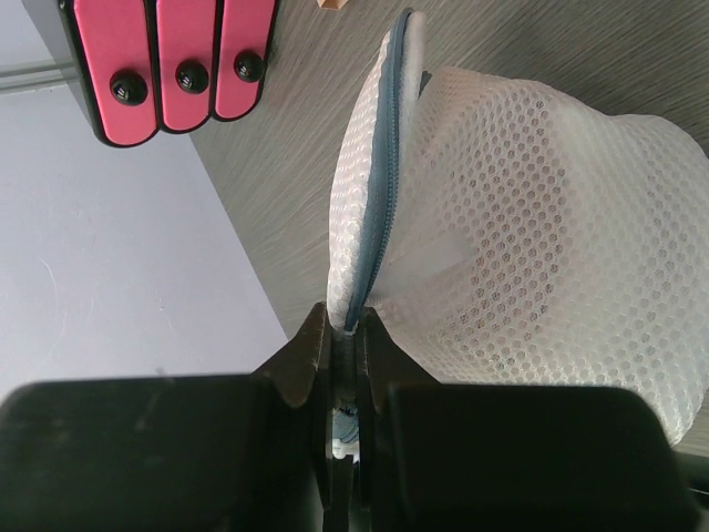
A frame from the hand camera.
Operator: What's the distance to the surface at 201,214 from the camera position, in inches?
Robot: about 31.2in
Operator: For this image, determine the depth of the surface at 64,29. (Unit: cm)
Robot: about 32.3cm
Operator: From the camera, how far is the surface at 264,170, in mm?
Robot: about 589mm
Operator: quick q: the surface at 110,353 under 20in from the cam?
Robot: no
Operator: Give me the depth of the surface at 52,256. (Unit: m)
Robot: about 0.680m
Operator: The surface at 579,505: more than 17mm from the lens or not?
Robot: yes
